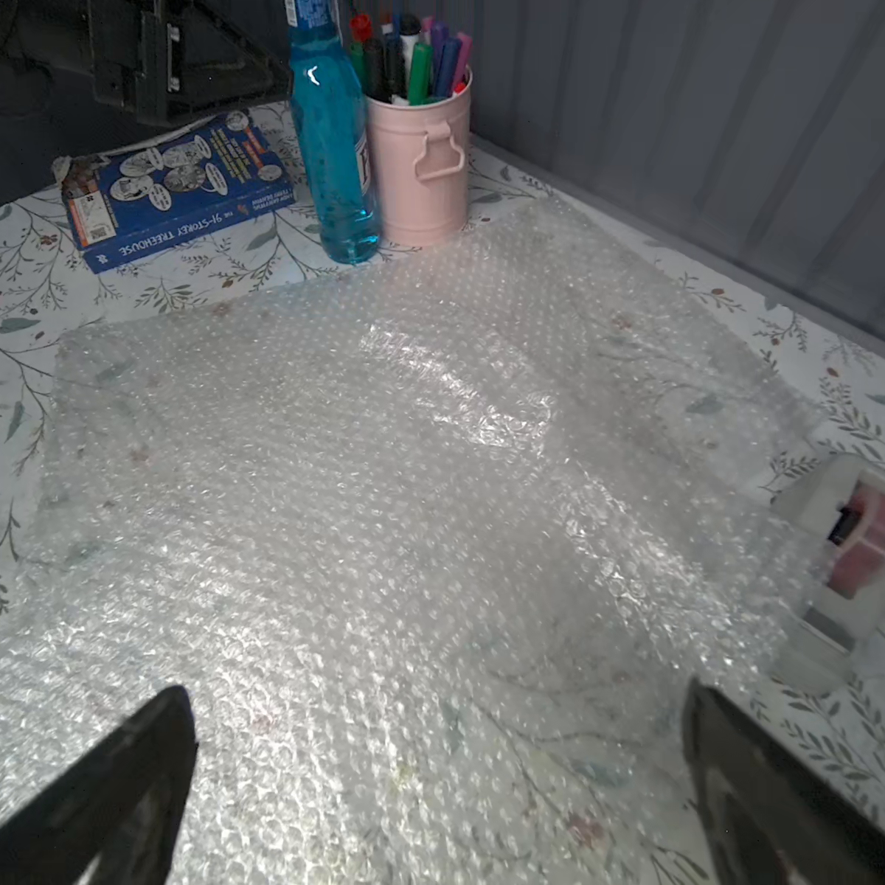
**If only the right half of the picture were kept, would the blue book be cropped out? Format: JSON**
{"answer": "yes"}

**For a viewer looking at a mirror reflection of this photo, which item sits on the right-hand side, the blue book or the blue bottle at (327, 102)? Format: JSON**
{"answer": "the blue book"}

